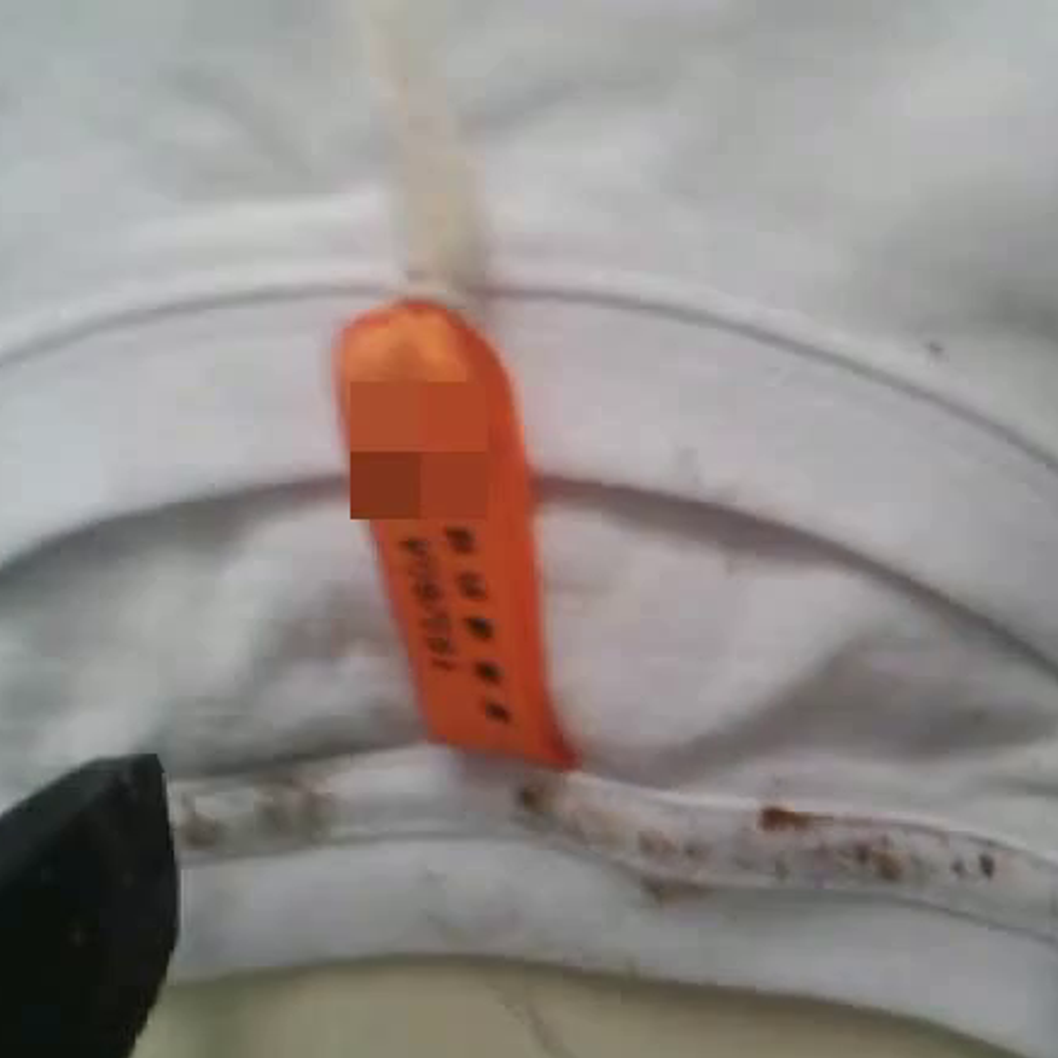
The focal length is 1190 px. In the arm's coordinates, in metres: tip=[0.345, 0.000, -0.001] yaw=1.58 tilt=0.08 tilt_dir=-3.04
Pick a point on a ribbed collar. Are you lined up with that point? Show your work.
Ribbed collar: pixel (663, 846)
Going straight down, the gripper lands at: (651, 789)
Offset right in the image ≈ 0.001 m
Offset up in the image ≈ -0.007 m
Image right, in the arm's axes = (cos(yaw), sin(yaw)) = (cos(1.58), sin(1.58)) = (-0.009, 1.000)
Image up, in the arm's axes = (-sin(yaw), cos(yaw)) = (-1.000, -0.009)
Move = offset right × image right + offset up × image up = 0.001 × (-0.009, 1.000) + (-0.007) × (-1.000, -0.009) = (0.007, 0.001) m
New position = tip + move = (0.345, 0.000) + (0.007, 0.001) = (0.352, 0.001) m
Length of the move = √(0.007² + 0.001²) = 0.007 m
Lined up (within 0.02 m)? 0.007 < 0.02, so yes
